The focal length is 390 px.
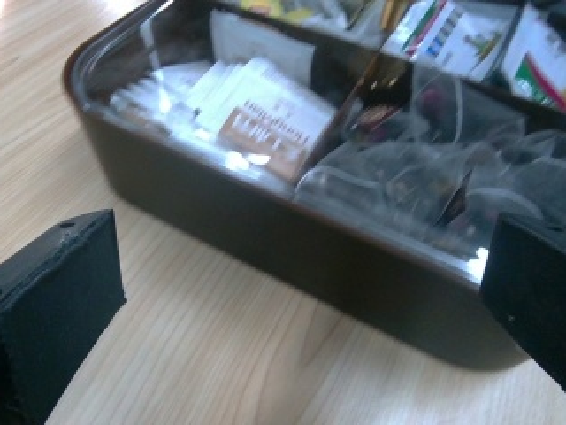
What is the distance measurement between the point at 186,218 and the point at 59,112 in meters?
0.136

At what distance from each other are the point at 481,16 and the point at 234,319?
271 millimetres

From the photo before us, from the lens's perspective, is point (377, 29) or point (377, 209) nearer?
point (377, 209)

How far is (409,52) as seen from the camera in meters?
0.219

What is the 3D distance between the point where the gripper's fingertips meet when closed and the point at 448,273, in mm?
52

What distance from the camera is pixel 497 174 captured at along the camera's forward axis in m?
0.170

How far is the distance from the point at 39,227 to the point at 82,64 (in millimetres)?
86

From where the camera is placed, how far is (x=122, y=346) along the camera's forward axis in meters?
0.163

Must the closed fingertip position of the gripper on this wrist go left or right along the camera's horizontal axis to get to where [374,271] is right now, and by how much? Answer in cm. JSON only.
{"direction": "right", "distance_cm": 2.9}

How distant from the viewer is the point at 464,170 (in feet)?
0.549

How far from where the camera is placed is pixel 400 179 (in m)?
0.169

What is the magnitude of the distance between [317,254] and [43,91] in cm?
23.1

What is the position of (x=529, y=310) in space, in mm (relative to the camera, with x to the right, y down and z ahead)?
(49, 20, 78)

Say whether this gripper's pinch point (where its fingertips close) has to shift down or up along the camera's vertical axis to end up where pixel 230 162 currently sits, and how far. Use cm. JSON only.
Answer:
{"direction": "up", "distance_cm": 3.2}

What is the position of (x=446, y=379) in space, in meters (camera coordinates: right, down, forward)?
(0.070, 0.072, 0.167)

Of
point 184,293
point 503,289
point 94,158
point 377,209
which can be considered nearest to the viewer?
point 503,289

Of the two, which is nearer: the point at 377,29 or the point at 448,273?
the point at 448,273

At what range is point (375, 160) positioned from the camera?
179 millimetres

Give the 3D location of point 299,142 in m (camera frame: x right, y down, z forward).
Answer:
(0.009, -0.037, 0.202)

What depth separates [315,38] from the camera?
221 mm

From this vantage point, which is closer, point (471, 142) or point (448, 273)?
point (448, 273)

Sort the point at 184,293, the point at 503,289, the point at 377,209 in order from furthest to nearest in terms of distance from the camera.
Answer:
the point at 184,293 → the point at 377,209 → the point at 503,289

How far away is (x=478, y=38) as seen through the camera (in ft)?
0.773

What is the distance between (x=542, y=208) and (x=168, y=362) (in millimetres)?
167

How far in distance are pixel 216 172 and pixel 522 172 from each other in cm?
13.8

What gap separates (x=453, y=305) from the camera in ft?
0.446

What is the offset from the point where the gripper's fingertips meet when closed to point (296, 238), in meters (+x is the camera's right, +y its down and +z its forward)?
(0.001, 0.002, 0.038)
